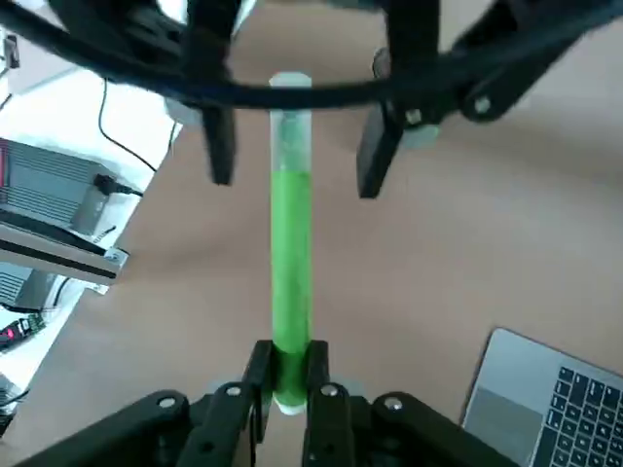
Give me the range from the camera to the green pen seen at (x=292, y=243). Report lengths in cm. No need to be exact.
about 14 cm
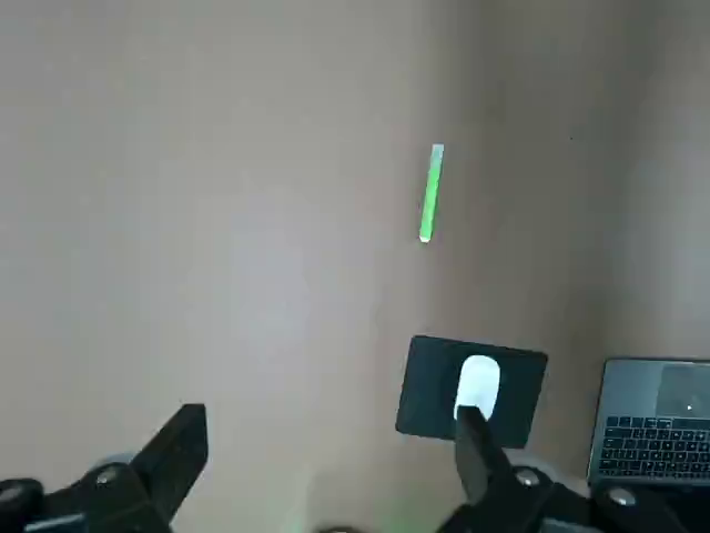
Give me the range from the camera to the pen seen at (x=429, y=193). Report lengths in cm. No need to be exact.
about 59 cm
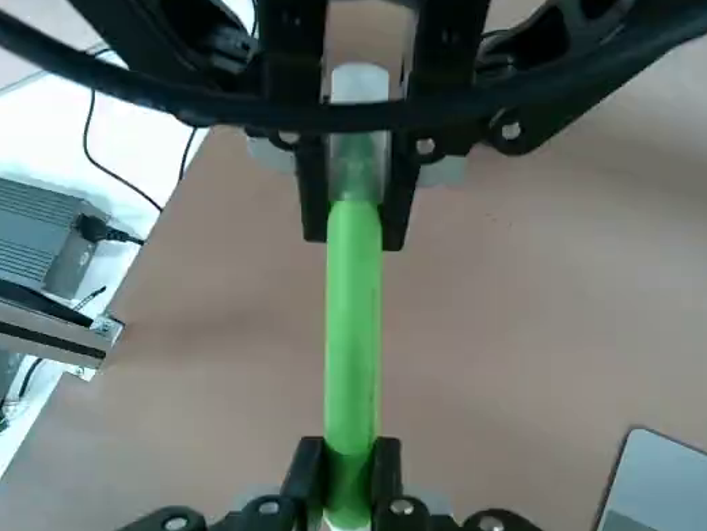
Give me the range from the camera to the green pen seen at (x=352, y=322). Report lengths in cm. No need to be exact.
about 13 cm
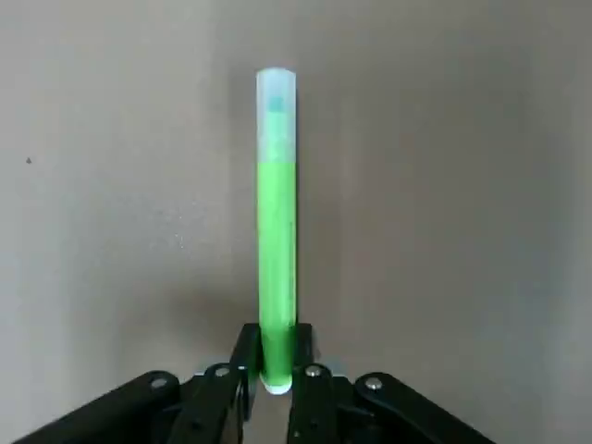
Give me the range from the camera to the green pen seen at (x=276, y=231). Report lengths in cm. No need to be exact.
about 14 cm
